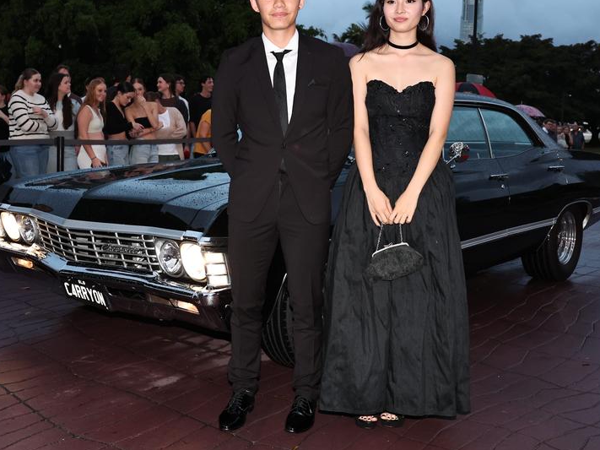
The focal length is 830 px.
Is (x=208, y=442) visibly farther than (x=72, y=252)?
No

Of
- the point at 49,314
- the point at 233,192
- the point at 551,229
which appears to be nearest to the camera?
the point at 233,192

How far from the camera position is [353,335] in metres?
3.59

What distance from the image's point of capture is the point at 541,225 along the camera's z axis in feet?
20.6

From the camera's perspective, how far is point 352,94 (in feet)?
11.7

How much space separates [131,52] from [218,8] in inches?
176

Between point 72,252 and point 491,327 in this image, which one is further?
point 491,327

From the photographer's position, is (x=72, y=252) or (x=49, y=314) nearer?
(x=72, y=252)

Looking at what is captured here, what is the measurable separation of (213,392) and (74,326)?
60.9 inches

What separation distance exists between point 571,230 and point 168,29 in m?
23.6

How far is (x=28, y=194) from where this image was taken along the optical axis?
189 inches

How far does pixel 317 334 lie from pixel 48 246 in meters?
1.82

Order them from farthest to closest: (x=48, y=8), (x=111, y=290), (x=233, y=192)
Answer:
(x=48, y=8), (x=111, y=290), (x=233, y=192)

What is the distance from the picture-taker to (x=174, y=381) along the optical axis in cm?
429

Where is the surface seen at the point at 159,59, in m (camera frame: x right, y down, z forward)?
(-4.90, -5.75, 28.35)

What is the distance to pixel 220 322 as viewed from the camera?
3.89 m

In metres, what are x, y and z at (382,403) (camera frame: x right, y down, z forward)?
(0.36, 0.77, 3.63)

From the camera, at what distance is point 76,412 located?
3.81 meters

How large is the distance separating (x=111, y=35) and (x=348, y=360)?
2708 cm

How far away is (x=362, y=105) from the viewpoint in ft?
11.6

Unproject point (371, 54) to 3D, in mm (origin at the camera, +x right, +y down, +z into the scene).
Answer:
(310, -740, 3594)

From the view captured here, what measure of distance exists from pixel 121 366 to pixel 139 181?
1019mm

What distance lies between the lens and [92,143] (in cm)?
817
